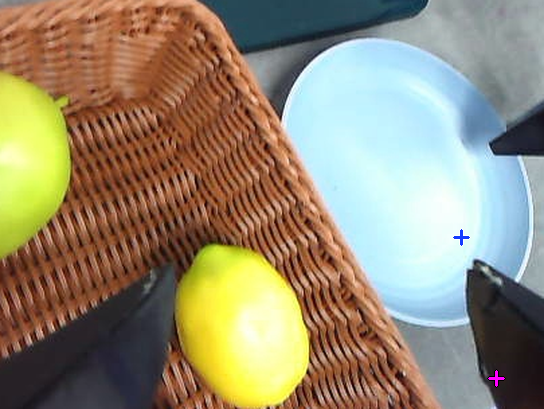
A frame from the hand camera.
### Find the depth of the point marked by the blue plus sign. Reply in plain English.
Approximately 42.7 centimetres.

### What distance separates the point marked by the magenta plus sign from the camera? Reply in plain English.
The camera is 11.5 centimetres from the point marked by the magenta plus sign.

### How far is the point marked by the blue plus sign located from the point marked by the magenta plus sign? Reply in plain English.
About 32.6 centimetres.

